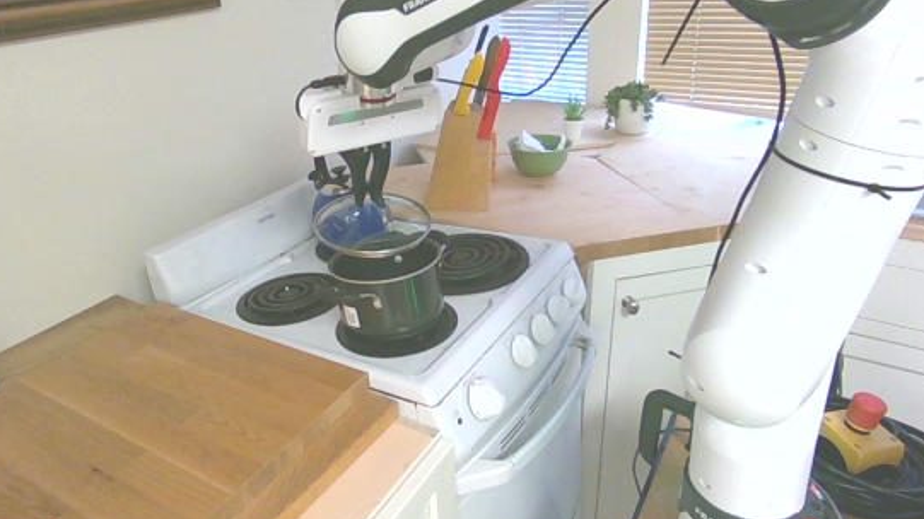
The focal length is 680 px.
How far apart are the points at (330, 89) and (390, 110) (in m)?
0.088
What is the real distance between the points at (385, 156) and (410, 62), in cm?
25.2
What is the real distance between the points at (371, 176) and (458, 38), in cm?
25.2
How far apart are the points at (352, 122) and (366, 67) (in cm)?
17.6
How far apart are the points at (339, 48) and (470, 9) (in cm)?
15.7
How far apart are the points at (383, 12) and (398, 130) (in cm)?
25.7
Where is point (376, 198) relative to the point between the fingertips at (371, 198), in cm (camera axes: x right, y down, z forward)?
0.8, 0.1, -1.1
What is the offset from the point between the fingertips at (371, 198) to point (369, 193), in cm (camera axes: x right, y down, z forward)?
-0.2, -0.6, -2.1
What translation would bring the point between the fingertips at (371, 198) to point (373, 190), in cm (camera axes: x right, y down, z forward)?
0.3, -1.1, -2.1
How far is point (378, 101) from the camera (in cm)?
86.6
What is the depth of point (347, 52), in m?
0.708
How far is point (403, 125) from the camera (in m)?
0.918
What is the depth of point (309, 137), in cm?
85.9
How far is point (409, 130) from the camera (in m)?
0.926
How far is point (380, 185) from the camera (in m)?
0.958
